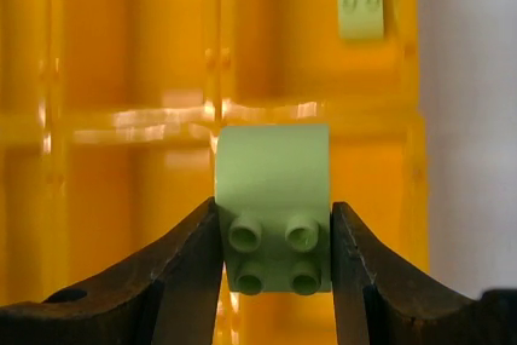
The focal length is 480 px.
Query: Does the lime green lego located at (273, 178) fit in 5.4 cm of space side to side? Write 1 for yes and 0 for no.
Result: 1
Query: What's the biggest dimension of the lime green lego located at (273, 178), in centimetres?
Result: Roughly 4.8 cm.
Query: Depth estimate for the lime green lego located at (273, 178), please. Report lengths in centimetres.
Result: It's about 13.3 cm away.
